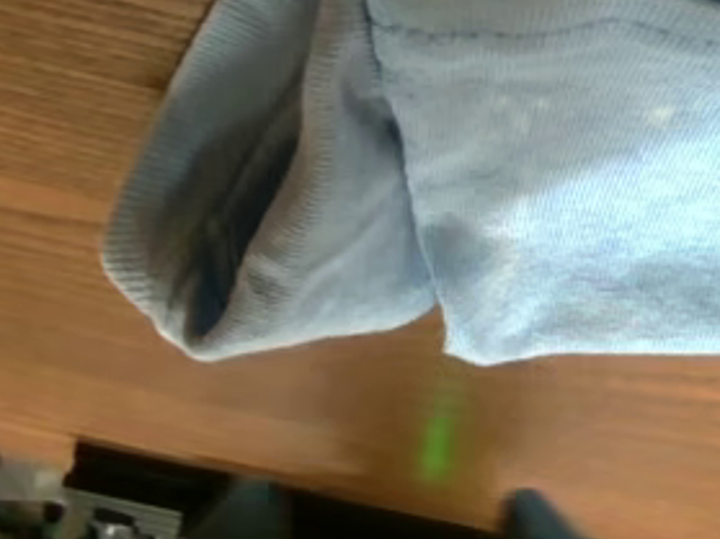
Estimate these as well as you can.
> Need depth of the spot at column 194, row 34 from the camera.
13.3 centimeters.
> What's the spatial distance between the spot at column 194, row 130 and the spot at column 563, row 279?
6.9 centimeters.
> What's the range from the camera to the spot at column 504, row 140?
12.1 centimeters.
